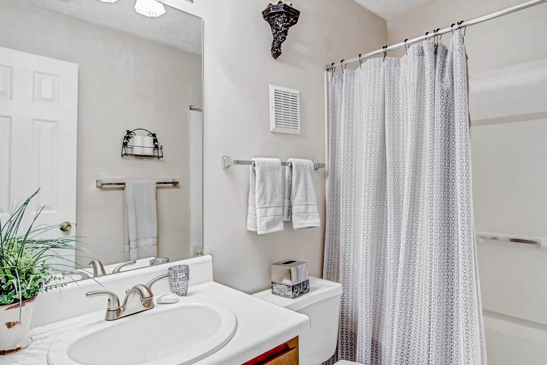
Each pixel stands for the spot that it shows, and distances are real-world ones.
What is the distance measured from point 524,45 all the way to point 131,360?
236 cm

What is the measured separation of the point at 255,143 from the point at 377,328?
1.14m

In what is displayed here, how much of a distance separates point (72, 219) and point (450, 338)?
5.10 feet

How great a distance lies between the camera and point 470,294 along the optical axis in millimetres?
1318

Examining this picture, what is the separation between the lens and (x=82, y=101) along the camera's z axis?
3.55 ft

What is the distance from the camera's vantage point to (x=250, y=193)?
1.50 metres

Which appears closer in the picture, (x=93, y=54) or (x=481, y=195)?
(x=93, y=54)

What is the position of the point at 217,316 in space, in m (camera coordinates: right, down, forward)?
(-0.18, 0.43, 1.05)

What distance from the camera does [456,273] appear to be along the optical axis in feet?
4.53

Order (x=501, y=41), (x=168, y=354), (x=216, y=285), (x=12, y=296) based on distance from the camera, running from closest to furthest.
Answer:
(x=12, y=296), (x=168, y=354), (x=216, y=285), (x=501, y=41)

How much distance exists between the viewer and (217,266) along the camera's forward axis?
4.67 ft

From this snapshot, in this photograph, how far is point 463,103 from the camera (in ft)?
4.43

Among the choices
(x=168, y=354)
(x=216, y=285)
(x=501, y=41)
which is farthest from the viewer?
(x=501, y=41)

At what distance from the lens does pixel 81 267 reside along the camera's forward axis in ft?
3.51

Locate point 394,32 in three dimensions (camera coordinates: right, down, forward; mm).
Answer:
(892, -1098, 2399)

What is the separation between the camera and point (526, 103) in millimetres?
1735

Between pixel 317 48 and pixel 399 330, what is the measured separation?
5.09 feet

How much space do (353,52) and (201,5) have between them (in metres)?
1.11

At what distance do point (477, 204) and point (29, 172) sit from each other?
2.15 metres

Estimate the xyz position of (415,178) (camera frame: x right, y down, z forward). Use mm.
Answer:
(664, -21, 1526)

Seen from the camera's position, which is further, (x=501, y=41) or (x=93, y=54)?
(x=501, y=41)

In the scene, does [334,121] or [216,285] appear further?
[334,121]

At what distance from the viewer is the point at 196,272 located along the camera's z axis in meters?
1.32
